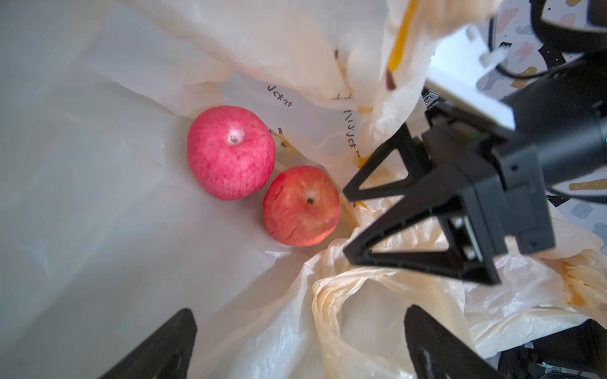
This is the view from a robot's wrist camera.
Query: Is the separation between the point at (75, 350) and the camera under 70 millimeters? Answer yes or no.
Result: no
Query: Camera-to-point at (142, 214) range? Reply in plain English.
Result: The depth of the point at (142, 214) is 181 millimeters.
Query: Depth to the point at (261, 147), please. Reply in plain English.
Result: From where the picture was taken, the point at (261, 147) is about 176 millimeters away.
